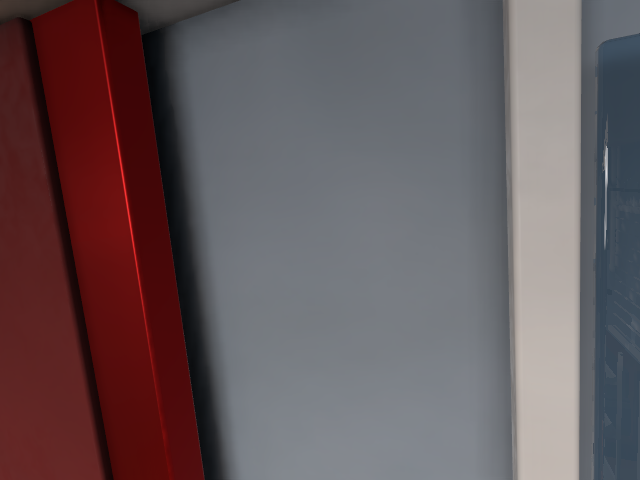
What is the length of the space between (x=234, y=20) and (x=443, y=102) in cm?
23.9

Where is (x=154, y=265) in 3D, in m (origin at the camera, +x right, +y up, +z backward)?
(-0.180, -0.028, -0.385)

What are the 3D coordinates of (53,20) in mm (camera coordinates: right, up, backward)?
(-272, 224, -359)

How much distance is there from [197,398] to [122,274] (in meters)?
0.21

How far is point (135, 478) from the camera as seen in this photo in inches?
16.62

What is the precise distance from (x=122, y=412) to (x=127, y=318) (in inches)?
4.77

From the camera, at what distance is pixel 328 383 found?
400 millimetres

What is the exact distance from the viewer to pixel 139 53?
0.38 metres

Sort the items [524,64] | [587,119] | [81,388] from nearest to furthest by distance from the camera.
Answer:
[524,64] < [587,119] < [81,388]

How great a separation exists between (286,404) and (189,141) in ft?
1.11

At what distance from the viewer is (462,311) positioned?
33.3 cm

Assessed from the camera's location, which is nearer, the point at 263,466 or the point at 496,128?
the point at 496,128

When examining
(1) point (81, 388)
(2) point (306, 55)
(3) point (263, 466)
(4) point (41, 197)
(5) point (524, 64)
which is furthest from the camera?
(3) point (263, 466)

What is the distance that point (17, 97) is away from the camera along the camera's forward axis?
0.38 m

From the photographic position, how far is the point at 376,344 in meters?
0.37

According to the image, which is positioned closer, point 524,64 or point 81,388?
point 524,64

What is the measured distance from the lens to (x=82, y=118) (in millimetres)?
365

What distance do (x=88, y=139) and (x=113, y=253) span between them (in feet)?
0.40

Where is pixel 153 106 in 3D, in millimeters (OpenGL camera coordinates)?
(-205, 165, -435)

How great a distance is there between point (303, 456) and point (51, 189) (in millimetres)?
421

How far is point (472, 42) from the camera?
297 millimetres

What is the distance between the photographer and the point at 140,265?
0.37 m

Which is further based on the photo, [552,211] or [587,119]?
[587,119]
